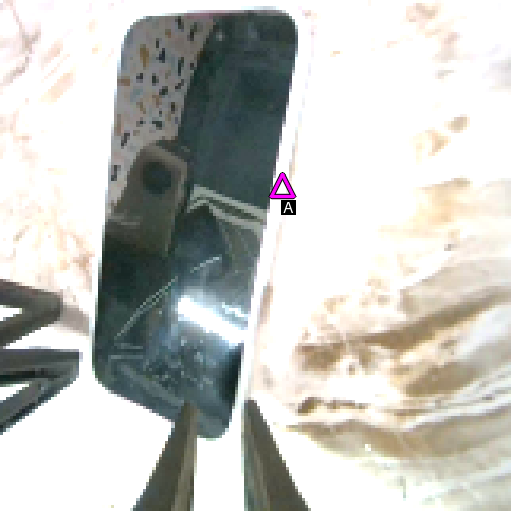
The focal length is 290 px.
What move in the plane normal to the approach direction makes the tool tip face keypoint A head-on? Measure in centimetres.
right 2.3 cm, then up 6.2 cm
